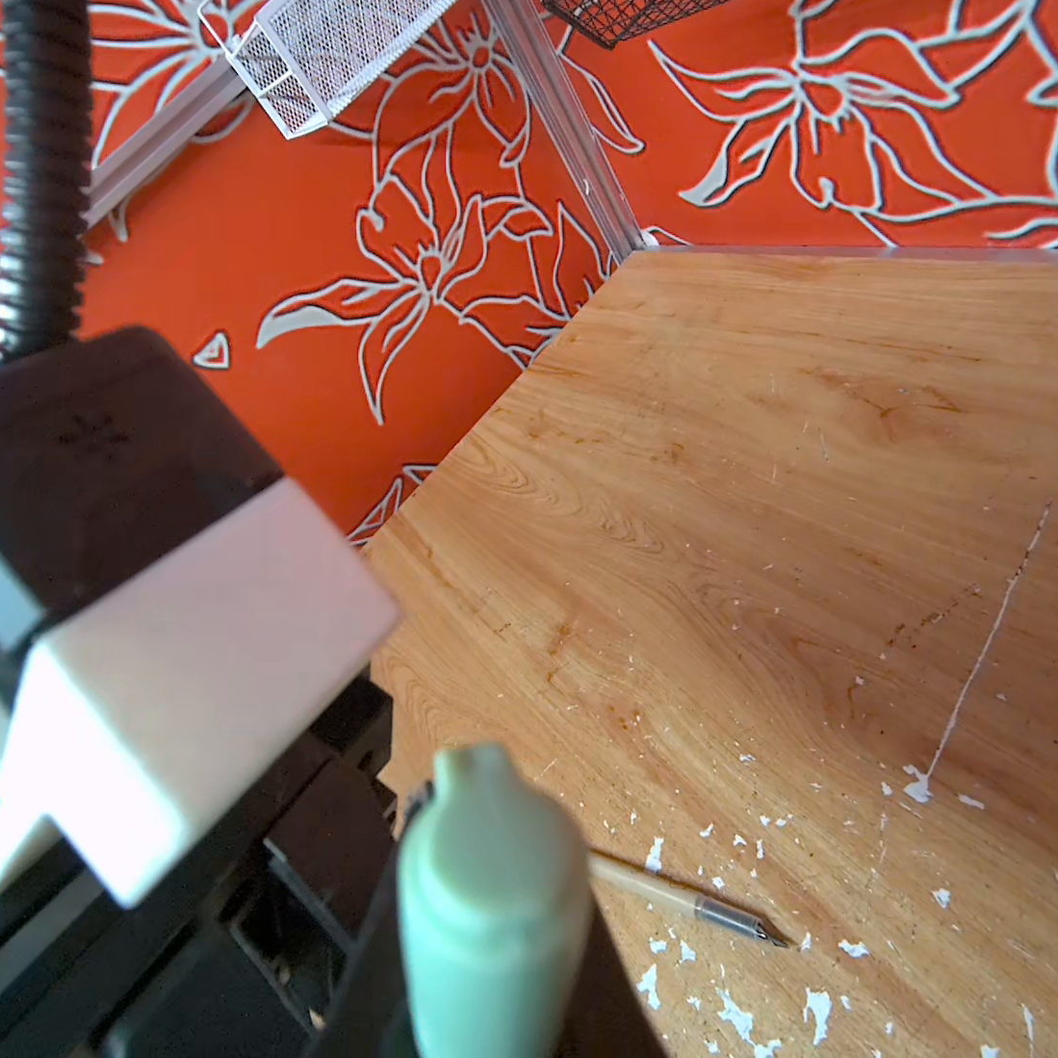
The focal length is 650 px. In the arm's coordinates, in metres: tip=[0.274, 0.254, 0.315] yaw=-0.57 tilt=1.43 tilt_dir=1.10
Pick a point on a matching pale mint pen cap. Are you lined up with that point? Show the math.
Matching pale mint pen cap: pixel (495, 895)
Going straight down, the gripper lands at: (476, 831)
Gap right in the picture ≈ 0.019 m
Gap up in the picture ≈ -0.021 m
Picture right, in the arm's axes = (cos(yaw), sin(yaw)) = (cos(-0.57), sin(-0.57)) = (0.842, -0.540)
Picture up, in the arm's axes = (-sin(yaw), cos(yaw)) = (0.540, 0.842)
Move = gap right × picture right + gap up × picture up = 0.019 × (0.842, -0.540) + (-0.021) × (0.540, 0.842) = (0.005, -0.028) m
Goal = tip + move = (0.274, 0.254) + (0.005, -0.028) = (0.279, 0.226) m
Distance to move = √(0.005² + (-0.028)²) = 0.028 m
Lined up (within 0.02 m)? 0.028 ≥ 0.02, so no
